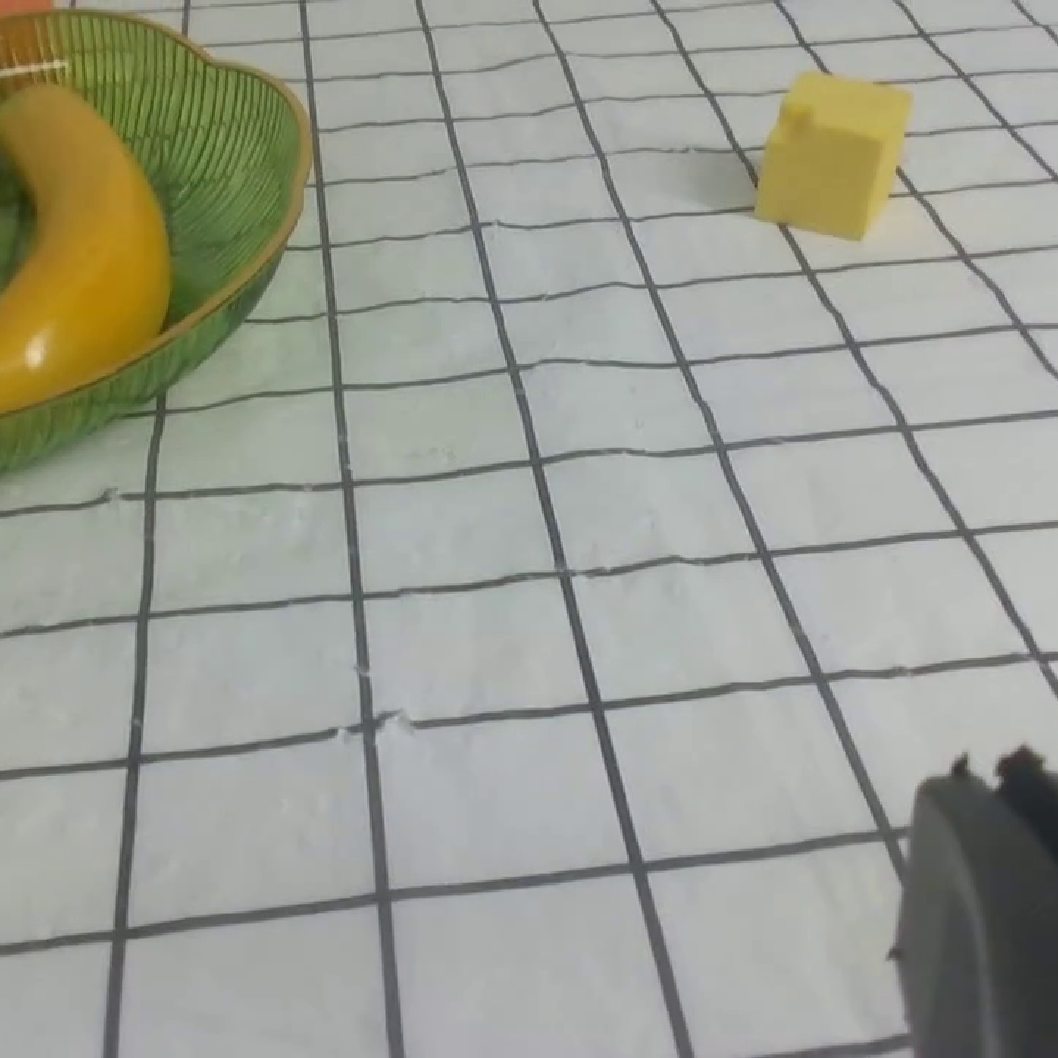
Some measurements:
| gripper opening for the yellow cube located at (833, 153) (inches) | 1.6 |
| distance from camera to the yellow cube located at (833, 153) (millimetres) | 400 |
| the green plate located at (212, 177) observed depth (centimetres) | 43.3 |
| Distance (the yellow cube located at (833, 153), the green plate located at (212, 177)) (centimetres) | 19.5 |
